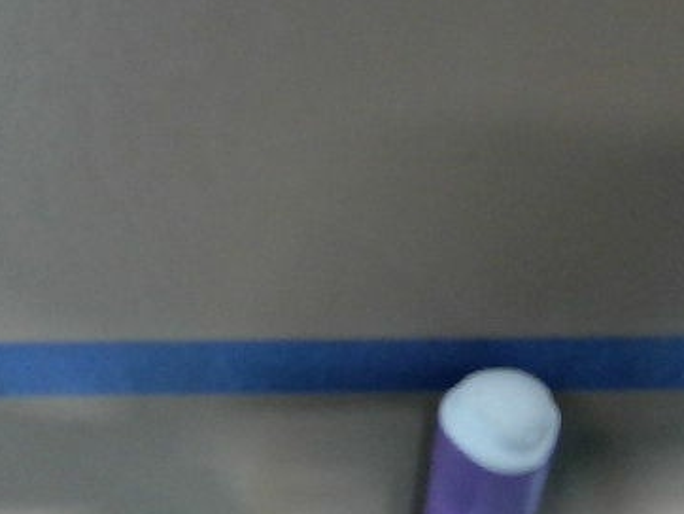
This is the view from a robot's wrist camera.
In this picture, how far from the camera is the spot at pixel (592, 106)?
It's about 9.2 cm away.
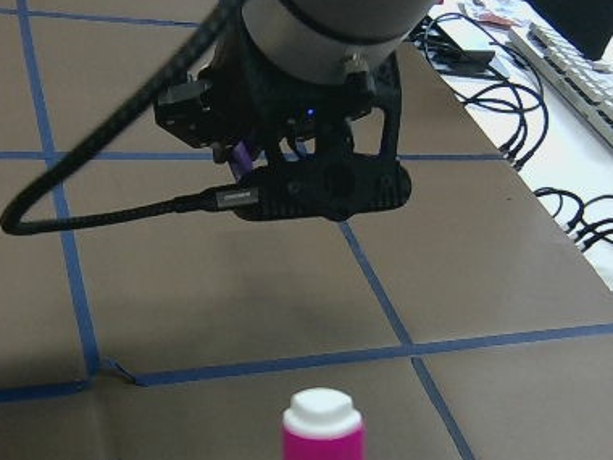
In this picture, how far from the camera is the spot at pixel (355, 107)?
It's about 33.9 cm away.
